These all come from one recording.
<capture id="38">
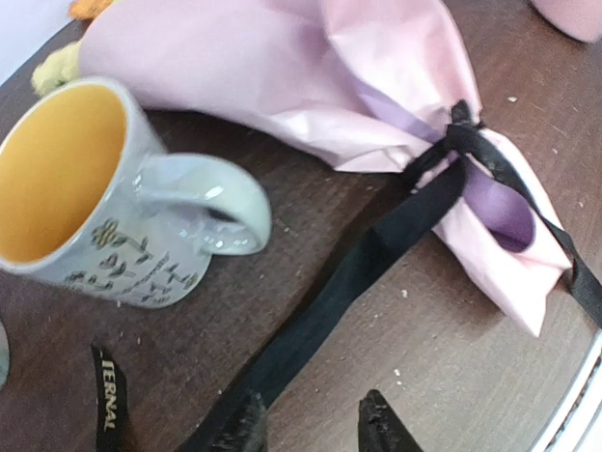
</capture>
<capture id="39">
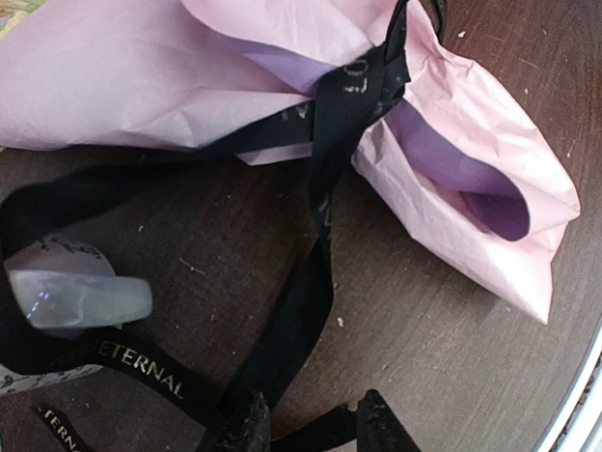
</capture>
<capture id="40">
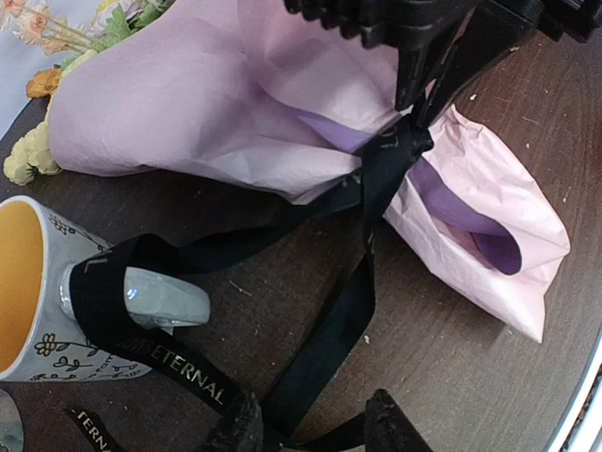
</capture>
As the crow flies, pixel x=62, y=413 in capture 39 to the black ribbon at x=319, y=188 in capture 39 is 0.236m.
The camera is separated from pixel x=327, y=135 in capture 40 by 0.166m.
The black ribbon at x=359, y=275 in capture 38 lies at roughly 0.200m from the camera.
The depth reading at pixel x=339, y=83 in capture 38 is 0.177m.
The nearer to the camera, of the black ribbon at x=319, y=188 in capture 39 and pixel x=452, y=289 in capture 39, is the black ribbon at x=319, y=188 in capture 39.
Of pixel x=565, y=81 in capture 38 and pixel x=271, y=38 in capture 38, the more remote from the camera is pixel x=565, y=81 in capture 38.
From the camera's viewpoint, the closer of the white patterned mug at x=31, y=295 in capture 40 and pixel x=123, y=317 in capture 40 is pixel x=123, y=317 in capture 40.
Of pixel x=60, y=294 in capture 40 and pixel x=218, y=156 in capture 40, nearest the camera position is pixel x=60, y=294 in capture 40.
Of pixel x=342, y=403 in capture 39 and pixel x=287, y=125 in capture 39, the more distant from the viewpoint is pixel x=342, y=403 in capture 39.
